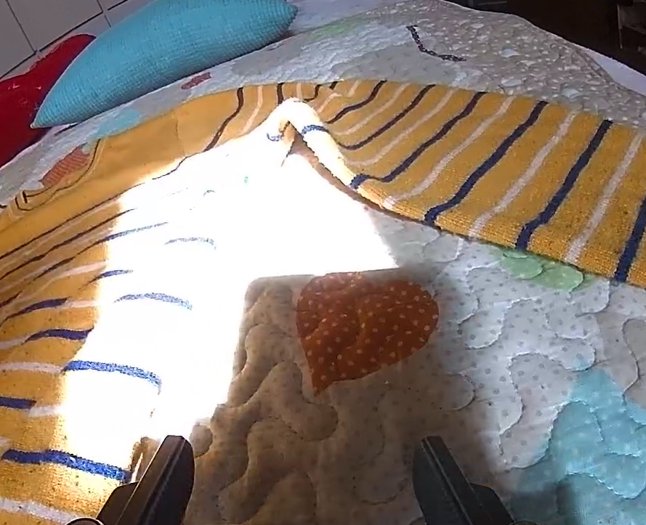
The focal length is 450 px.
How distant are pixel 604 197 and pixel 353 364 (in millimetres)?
136

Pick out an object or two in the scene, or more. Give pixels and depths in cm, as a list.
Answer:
- teal cushion (171, 44): 55.3 cm
- patterned quilt (636, 378): 11.7 cm

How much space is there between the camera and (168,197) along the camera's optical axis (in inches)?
11.27

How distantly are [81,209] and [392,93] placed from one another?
0.861ft

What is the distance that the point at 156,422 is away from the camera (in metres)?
0.158

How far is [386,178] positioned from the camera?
0.223m

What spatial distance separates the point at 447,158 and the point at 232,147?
157 mm

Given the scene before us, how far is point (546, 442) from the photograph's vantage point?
0.368ft

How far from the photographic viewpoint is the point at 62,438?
136 mm

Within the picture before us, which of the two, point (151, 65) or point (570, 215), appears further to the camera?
point (151, 65)

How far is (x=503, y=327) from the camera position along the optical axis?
147 millimetres

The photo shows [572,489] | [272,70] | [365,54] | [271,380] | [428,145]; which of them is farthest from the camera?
[272,70]

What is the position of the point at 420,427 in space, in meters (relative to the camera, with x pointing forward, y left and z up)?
(0.129, -0.031, -0.050)

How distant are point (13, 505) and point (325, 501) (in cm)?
11.7

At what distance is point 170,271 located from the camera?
0.703ft

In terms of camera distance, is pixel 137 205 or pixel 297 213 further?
pixel 137 205

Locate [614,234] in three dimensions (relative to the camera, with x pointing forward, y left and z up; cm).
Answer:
(15.6, -11.9, 1.6)

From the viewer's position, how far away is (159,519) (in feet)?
0.254
